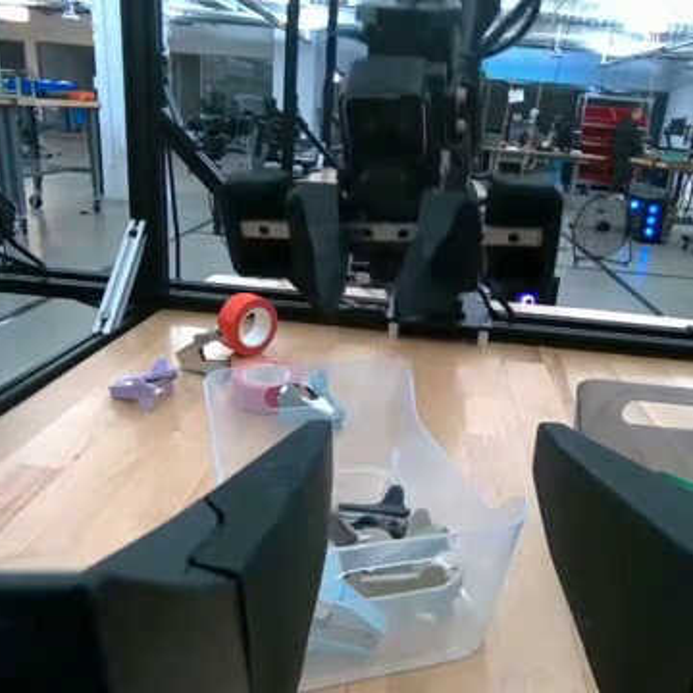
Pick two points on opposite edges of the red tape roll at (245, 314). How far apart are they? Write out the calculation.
Real size ≈ 6.3 cm
Opposite edges: (218, 324), (276, 324)
Size in the image = 276 − 218 = 58 px
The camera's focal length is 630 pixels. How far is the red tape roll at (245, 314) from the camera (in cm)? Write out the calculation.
Depth = focal length × real size / size in the image = 630 × 6.3 / 58 = 68.4 cm
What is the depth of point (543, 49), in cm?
455.3
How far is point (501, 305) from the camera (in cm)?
81.3
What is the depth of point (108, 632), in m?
0.037
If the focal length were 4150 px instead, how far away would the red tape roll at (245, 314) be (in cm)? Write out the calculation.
Depth = focal length × real size / size in the image = 4150 × 6.3 / 58 = 450.8 cm
